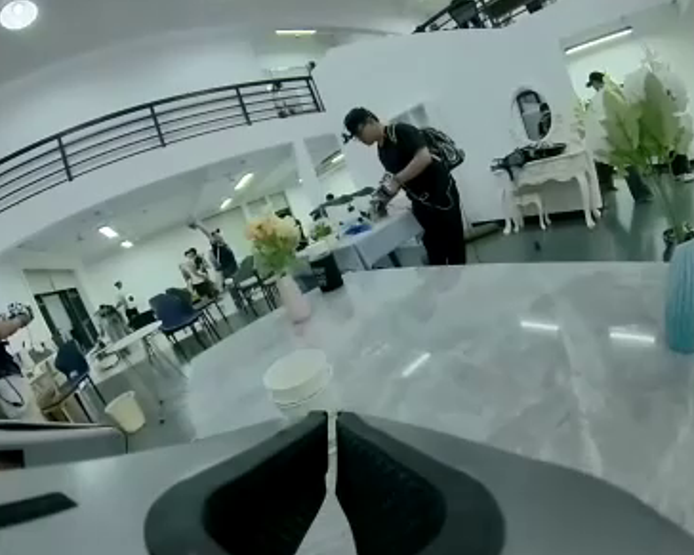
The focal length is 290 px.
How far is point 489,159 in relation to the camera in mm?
2848

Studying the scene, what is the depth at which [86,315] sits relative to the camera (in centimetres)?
370.4

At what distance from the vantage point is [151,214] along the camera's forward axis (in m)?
3.856

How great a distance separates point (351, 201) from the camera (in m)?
3.851

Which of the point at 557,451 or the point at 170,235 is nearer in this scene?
the point at 557,451

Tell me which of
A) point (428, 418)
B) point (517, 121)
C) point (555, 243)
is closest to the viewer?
point (428, 418)

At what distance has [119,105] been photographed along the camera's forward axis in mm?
2827

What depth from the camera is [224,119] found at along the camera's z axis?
357.0 cm

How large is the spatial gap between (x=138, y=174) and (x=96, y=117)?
103.6 centimetres

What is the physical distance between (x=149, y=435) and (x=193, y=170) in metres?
3.142

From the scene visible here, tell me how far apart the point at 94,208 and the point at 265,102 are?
9.313 ft

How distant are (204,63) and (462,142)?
382.8 centimetres

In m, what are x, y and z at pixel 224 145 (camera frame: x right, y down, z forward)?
(-1.692, -1.825, 3.565)

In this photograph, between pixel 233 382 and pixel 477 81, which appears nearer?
pixel 233 382

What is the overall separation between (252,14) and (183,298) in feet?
14.593

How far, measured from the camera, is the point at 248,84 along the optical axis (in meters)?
3.710

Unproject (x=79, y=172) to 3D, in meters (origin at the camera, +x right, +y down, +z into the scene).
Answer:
(-3.303, -1.303, 2.631)

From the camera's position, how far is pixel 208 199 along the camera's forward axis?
14.162ft

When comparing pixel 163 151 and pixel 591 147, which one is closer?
pixel 591 147

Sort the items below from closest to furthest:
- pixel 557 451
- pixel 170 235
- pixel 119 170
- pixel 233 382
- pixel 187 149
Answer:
1. pixel 557 451
2. pixel 233 382
3. pixel 119 170
4. pixel 187 149
5. pixel 170 235

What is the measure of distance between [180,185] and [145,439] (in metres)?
3.287

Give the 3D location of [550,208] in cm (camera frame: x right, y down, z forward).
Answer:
(203.6, -68.4, 250.9)

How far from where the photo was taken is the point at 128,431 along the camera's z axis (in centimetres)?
178.0
